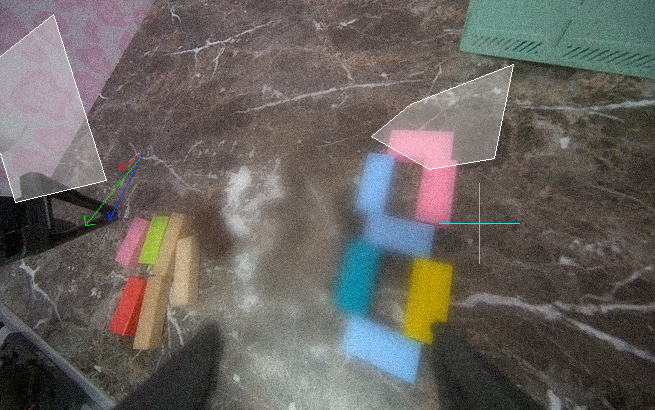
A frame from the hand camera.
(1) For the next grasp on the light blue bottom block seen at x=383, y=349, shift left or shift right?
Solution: right
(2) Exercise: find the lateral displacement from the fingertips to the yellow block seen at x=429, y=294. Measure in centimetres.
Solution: right: 8.6 centimetres
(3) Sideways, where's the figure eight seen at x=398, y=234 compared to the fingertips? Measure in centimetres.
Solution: right: 6.7 centimetres
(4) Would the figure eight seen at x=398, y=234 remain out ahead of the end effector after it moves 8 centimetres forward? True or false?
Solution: true
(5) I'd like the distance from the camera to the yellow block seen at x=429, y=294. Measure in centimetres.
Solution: 19.1 centimetres
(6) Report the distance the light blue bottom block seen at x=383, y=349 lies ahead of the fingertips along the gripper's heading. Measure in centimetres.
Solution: 5.7 centimetres
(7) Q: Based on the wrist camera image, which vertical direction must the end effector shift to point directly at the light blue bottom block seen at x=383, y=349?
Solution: down
